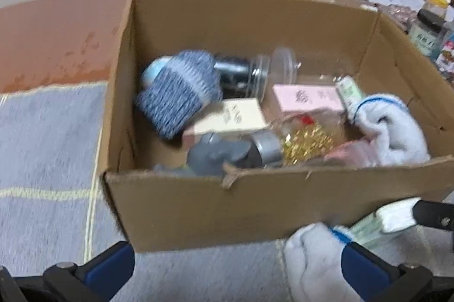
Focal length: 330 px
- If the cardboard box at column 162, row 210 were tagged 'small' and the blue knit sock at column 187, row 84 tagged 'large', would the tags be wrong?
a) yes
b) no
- a
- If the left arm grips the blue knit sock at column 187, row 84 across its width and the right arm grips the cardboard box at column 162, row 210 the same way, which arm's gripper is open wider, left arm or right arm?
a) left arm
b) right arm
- b
